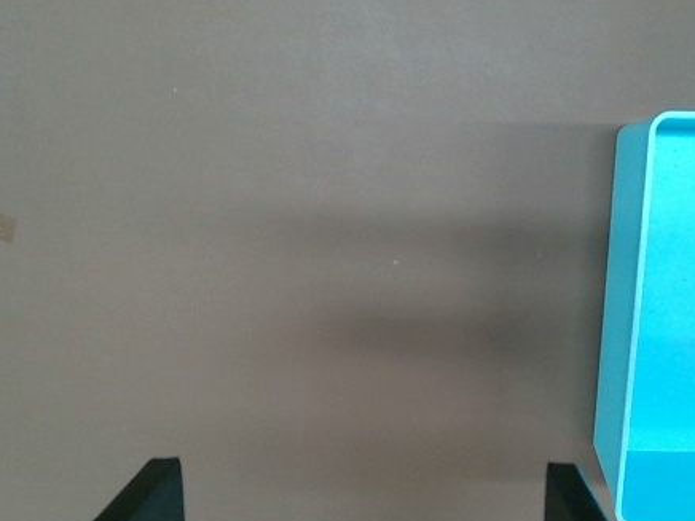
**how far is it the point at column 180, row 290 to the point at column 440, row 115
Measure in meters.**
Approximately 0.28 meters

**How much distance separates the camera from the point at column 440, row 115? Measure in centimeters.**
Approximately 51 centimeters

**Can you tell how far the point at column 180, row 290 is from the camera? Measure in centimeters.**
Approximately 57 centimeters

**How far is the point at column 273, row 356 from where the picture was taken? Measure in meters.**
Approximately 0.58 meters

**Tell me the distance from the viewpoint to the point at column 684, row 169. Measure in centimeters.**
Approximately 50 centimeters

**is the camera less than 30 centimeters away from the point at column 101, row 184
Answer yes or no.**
No

